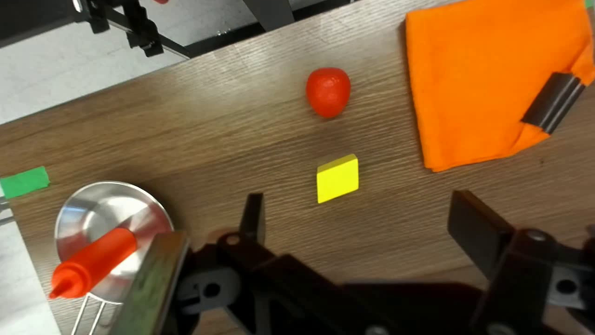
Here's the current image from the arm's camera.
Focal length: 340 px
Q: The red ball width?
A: Maybe 4.1 cm.
